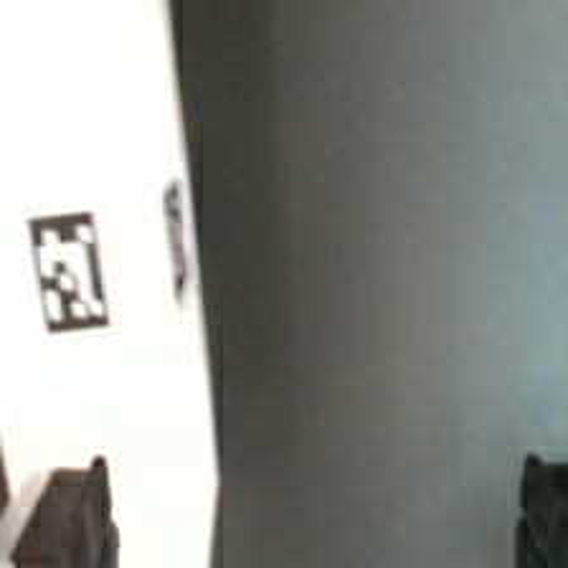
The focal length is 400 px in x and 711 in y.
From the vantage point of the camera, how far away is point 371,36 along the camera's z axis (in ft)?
0.448

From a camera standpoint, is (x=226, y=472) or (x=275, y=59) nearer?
(x=275, y=59)

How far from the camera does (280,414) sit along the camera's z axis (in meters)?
0.160

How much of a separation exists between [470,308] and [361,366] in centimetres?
4.3

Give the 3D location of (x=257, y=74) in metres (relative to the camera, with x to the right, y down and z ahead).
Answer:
(-0.011, -0.040, 0.139)

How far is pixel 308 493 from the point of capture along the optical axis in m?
0.166

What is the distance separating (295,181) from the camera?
0.144 meters

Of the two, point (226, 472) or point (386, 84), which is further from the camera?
point (226, 472)

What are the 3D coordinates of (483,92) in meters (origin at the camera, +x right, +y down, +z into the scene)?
(0.067, -0.036, 0.139)

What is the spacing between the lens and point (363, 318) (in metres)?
0.153

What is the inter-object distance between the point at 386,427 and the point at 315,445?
2.9 centimetres

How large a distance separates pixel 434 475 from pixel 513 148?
3.03 inches

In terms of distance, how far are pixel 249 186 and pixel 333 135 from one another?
0.032 metres

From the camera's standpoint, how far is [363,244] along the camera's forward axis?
0.148m

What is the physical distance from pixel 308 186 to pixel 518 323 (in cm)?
8.5

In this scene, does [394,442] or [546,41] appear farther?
[394,442]

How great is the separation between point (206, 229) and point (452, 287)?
93 mm

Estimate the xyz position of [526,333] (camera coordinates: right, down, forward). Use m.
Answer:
(0.090, 0.012, 0.153)

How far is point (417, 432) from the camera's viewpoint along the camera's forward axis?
16.1 cm

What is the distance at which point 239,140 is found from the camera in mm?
143

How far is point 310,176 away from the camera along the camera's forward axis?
0.144 m
